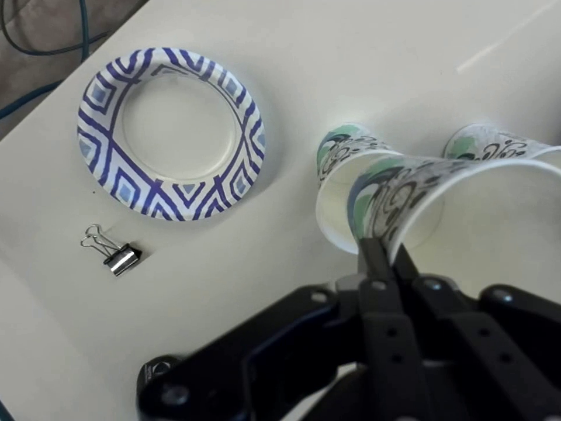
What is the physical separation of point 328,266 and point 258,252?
8.3cm

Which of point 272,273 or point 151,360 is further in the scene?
point 151,360

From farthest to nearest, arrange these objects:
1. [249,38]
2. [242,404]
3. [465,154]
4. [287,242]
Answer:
[287,242] > [465,154] > [249,38] > [242,404]

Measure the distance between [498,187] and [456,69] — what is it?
241 mm

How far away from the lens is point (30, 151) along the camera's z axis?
40.0 centimetres

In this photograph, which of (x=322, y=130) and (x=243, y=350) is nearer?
(x=243, y=350)

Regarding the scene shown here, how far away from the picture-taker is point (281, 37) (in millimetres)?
363

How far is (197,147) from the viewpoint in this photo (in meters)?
0.402

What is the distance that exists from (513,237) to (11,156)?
0.411m

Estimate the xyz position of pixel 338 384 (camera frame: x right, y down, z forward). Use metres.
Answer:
(0.012, 0.037, 0.091)

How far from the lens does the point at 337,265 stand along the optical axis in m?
0.489

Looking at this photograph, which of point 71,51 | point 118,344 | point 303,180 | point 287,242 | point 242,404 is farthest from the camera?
point 71,51

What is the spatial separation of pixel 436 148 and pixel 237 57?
212 mm

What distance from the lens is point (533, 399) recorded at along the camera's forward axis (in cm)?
7.2

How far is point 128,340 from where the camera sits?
0.520m

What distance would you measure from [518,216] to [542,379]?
0.124 m

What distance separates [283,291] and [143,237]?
168 millimetres

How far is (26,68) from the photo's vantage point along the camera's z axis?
1213 millimetres

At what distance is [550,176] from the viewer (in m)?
0.160

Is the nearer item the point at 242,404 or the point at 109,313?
the point at 242,404

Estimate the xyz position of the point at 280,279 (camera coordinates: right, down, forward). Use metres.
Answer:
(0.000, 0.079, 0.492)

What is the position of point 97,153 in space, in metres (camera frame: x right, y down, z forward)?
(-0.152, -0.048, 0.370)

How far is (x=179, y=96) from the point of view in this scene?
1.245 ft
